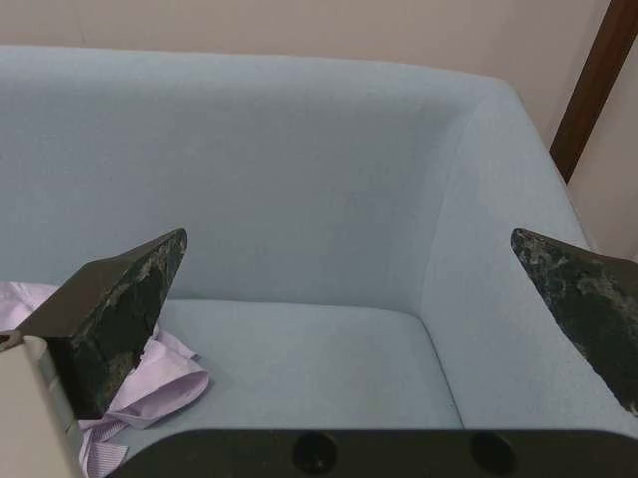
In this picture, how far from the camera is the surface at (112, 459)?
=> 37.4 cm
